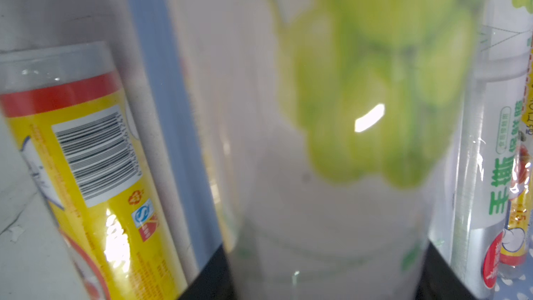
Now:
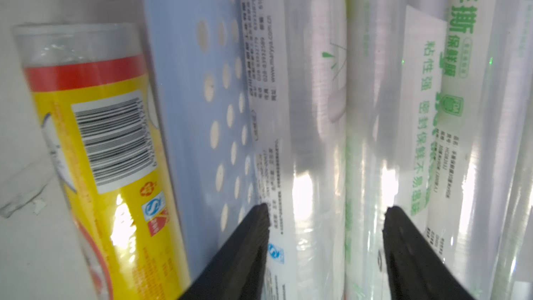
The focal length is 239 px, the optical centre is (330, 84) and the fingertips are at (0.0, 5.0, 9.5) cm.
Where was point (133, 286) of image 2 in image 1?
[130, 290]
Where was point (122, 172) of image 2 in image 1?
[109, 184]
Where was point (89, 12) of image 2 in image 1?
[56, 34]
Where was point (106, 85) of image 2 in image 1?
[84, 103]
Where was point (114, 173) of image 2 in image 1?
[101, 186]
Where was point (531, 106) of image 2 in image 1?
[471, 81]
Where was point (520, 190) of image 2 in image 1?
[469, 153]
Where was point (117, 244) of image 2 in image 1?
[110, 254]
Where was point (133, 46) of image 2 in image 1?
[107, 63]
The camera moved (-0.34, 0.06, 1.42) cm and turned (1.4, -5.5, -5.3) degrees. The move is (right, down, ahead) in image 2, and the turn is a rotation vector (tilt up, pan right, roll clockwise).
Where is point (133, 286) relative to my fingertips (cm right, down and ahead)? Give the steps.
Same point in image 1: (130, 290)
Lens distortion: small
With the camera's turn undone = (130, 290) rotated by (-1.4, 5.5, 5.3) degrees = (146, 267)
Parallax in y = 267 - 286 = -19 px
Pixels from centre = 267 - 84 = 183 px
Depth = (focal length * move down - pixels from centre * move ahead) / parallax = (239 * 0.06 - 183 * 1.42) / (-19) = (14.34 - 259.86) / (-19) = -245.52 / (-19) = 12.9 cm
Right of the camera ~ -10.7 cm
Down from the camera ~ 10.3 cm
From the fingertips = (right, down, depth) - fingertips = (-10.7, 10.3, 12.9) - (0.0, 5.0, 9.5) = (-10.7, 5.3, 3.4) cm
Would closing now pinch that exact spot? no
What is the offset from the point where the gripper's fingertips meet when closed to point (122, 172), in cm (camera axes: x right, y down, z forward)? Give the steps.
Same point in image 1: (109, 184)
Lens distortion: small
With the camera's turn undone = (109, 184) rotated by (-1.4, 5.5, 5.3) degrees = (139, 164)
Parallax in x = 139 - 122 = 17 px
Pixels from centre = 139 - 330 = -191 px
Depth = (focal length * move right - pixels from centre * move ahead) / parallax = (239 * (-0.34) - (-191) * 1.42) / 17 = (-81.26 - (-271.22)) / 17 = 189.96 / 17 = 11.2 cm
Right of the camera ~ -9.8 cm
Down from the camera ~ 3.9 cm
From the fingertips = (right, down, depth) - fingertips = (-9.8, 3.9, 11.2) - (0.0, 5.0, 9.5) = (-9.8, -1.1, 1.7) cm
Would closing now pinch that exact spot? no
